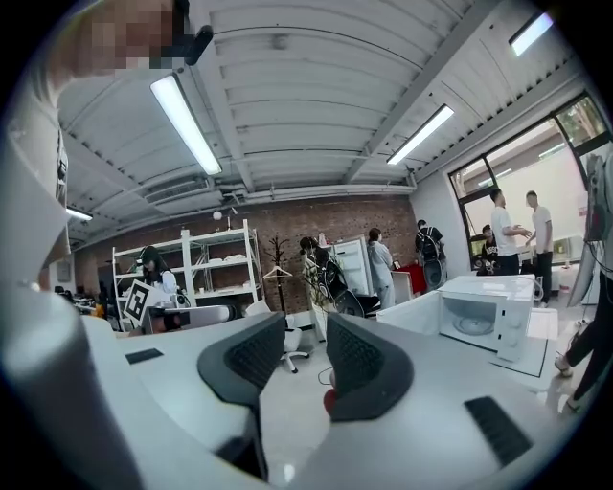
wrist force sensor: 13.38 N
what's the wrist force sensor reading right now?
the wrist force sensor reads 13.38 N.
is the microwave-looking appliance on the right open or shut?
it's open
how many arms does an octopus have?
eight arms
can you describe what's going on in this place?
it's a busy indoor workspace with a brick back wall, white shelves and long ceiling lights. several people are standing around, with two talking near the big windows on the right. a gripper's jaws are in the foreground, with a white microwave-like appliance nearby.
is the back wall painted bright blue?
no, it's brown brick
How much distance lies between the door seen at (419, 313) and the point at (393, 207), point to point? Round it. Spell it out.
three hundred forty-three centimetres
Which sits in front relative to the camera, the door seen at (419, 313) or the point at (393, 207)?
the door seen at (419, 313)
